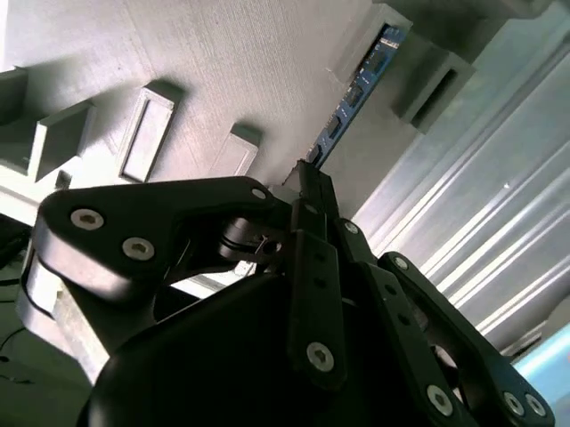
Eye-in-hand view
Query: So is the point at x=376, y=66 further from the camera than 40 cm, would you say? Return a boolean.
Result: false
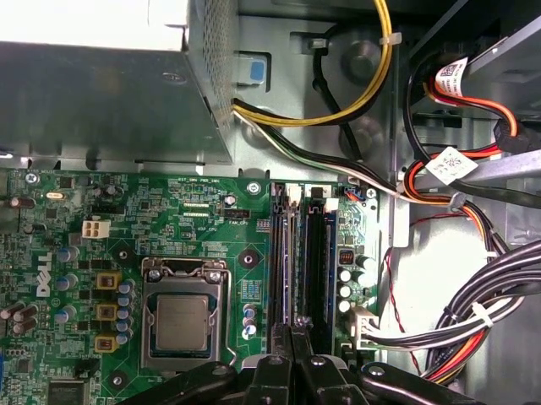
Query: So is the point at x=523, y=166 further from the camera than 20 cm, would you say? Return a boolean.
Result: false
